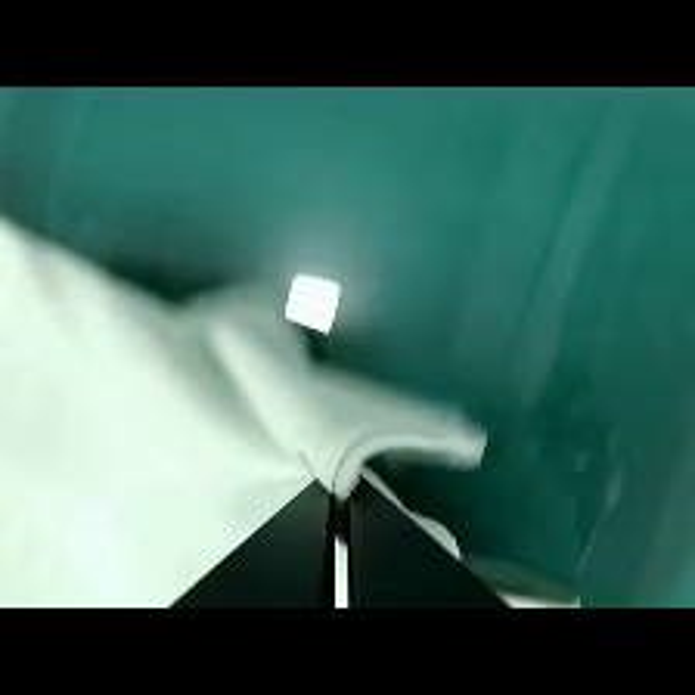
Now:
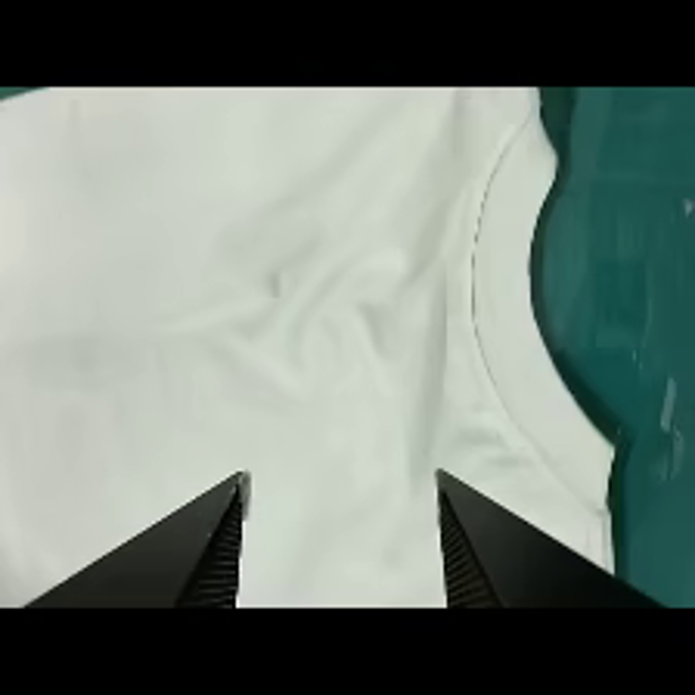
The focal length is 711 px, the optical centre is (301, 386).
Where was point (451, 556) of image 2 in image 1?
on the gripper
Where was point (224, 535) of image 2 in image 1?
on the gripper
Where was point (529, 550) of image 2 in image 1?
on the gripper
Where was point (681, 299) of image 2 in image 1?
out of view
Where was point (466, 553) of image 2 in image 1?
on the gripper
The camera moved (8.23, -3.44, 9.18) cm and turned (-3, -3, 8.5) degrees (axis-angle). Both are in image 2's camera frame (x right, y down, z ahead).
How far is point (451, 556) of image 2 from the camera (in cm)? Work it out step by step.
In image 1: it moves with the camera, so can't triangulate
Estimated depth ≈ 15.0 cm
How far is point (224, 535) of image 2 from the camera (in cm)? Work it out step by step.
In image 1: it moves with the camera, so can't triangulate
Estimated depth ≈ 14.6 cm
